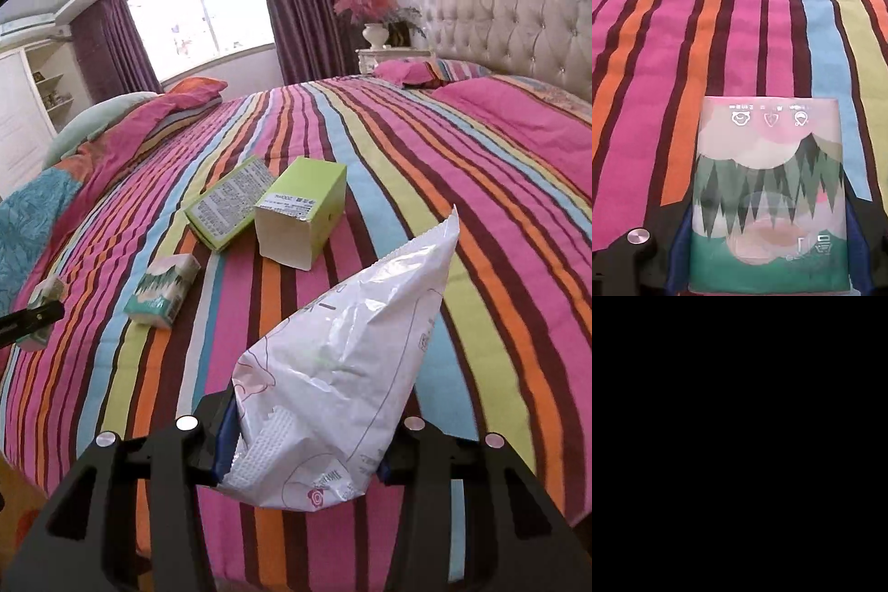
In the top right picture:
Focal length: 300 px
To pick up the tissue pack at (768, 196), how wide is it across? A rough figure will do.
5 centimeters

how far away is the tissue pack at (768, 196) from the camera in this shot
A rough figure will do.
9 centimeters

